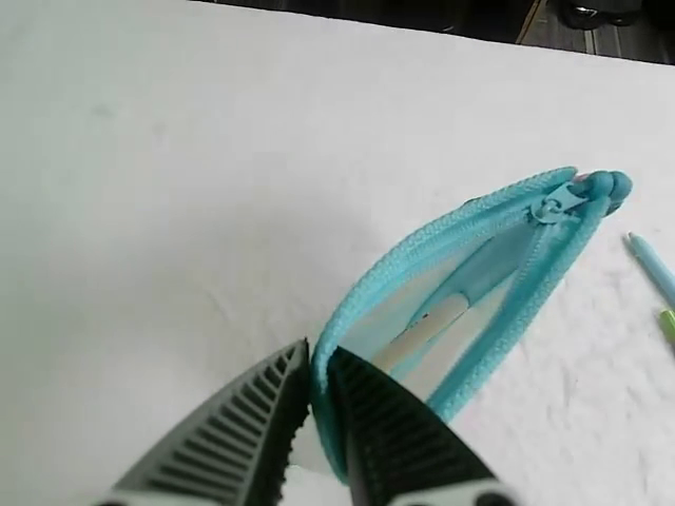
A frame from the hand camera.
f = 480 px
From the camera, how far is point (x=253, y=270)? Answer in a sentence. The distance between the lens and point (x=253, y=270) is 357mm.
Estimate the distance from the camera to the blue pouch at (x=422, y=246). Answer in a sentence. The blue pouch at (x=422, y=246) is at a depth of 161mm.
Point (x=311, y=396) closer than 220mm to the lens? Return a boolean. true
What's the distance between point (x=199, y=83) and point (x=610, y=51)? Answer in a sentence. Point (x=199, y=83) and point (x=610, y=51) sit about 1289mm from each other.
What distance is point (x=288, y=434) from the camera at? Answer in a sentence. From the lens, point (x=288, y=434) is about 118mm away.
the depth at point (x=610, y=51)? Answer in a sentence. Point (x=610, y=51) appears at a camera distance of 1295mm.
